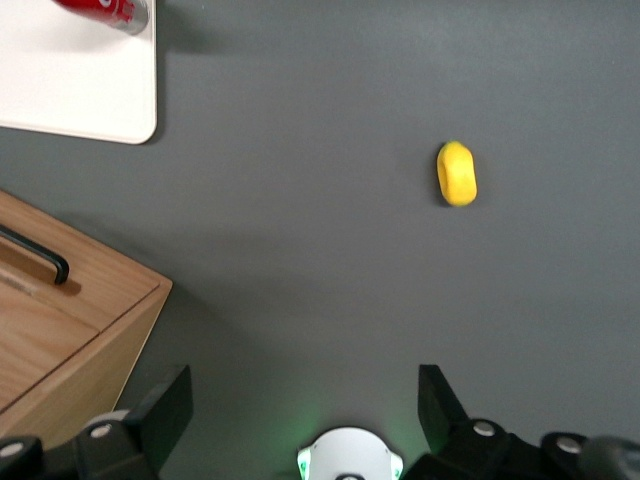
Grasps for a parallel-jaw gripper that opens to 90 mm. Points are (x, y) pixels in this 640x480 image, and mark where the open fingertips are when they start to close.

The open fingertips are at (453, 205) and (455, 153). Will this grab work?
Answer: No

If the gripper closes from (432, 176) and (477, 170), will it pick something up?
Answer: Yes

